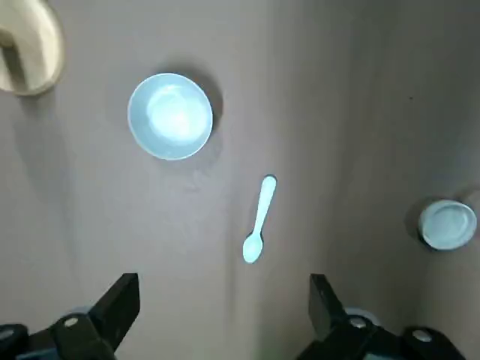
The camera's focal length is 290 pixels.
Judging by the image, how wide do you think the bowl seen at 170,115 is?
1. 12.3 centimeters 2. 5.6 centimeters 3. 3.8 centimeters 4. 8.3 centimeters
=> 1
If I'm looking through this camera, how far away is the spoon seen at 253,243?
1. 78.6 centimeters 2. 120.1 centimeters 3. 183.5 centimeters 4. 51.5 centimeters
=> 4
